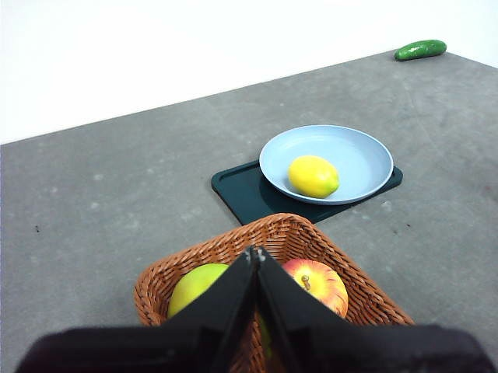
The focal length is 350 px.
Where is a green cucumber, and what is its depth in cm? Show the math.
Location: (419, 50)
Opposite edges: (394, 53), (446, 45)
Apparent span = sqrt((446 - 394)^2 + (53 - 45)^2) = 53 px
Real span ≈ 15.2 cm
Depth = focal length * real span / apparent span = 350 * 15.2 / 53 = 100.4 cm
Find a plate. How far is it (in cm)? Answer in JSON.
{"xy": [358, 155], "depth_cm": 59.7}
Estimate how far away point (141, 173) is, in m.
0.58
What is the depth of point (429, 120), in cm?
69.7
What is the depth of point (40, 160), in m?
0.62
